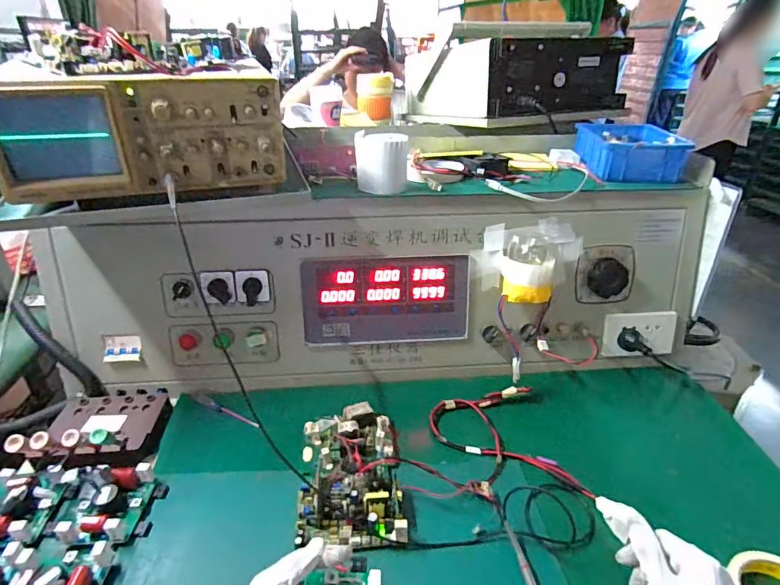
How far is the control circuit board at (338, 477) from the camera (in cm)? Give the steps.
Opposite edges: (356, 403), (356, 548)
Actual span: about 18.2 cm
Span in pixels = 548 - 403 = 145 px
Focal length: about 450 px
Distance from the camera = focal length * actual span / span in pixels = 450 * 18.2 / 145 = 56.5 cm
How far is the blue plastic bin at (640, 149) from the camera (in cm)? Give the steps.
Opposite edges: (573, 147), (694, 150)
Actual span: about 20.4 cm
Span in pixels = sqrt((694 - 573)^2 + (150 - 147)^2) = 121 px
Distance from the camera = focal length * actual span / span in pixels = 450 * 20.4 / 121 = 75.9 cm
